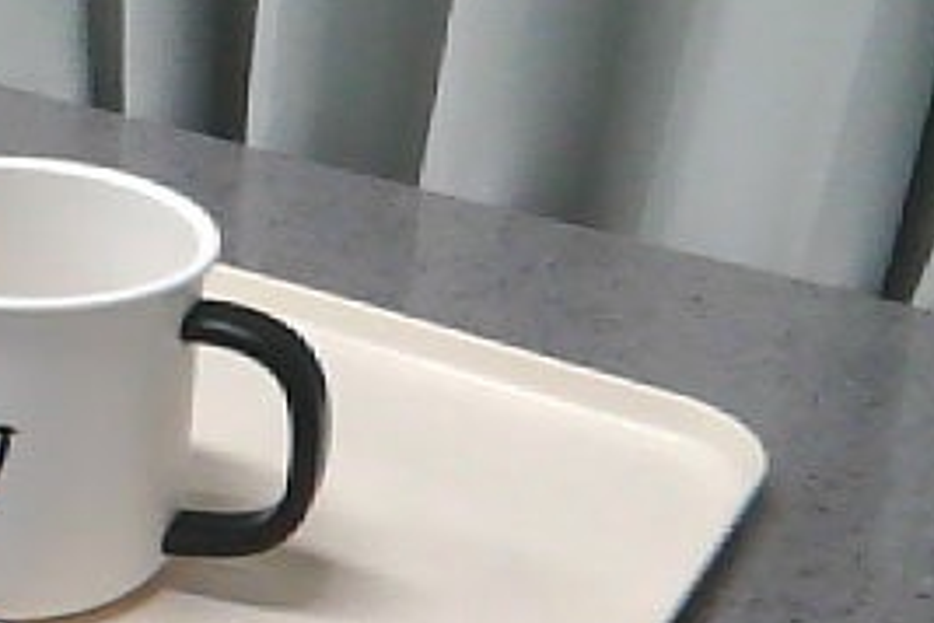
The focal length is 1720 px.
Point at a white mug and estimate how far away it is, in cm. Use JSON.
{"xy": [15, 313], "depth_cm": 35.8}
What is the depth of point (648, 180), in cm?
69.7
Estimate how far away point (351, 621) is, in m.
0.421
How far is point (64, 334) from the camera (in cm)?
36.3
